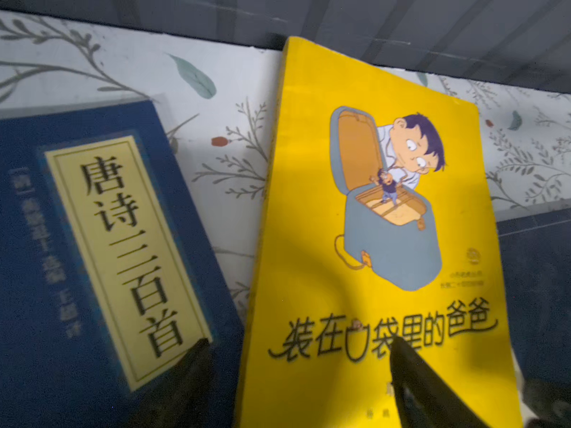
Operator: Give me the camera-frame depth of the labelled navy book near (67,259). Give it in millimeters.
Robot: Approx. 89 mm.
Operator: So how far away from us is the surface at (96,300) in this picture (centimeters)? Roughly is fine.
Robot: Approx. 9 cm.
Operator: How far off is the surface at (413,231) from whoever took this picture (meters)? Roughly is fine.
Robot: Approx. 0.13 m.
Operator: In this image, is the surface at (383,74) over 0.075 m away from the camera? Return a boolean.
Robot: True
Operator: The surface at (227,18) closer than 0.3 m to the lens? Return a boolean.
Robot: True
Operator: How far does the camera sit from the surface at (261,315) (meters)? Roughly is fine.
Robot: Approx. 0.10 m.
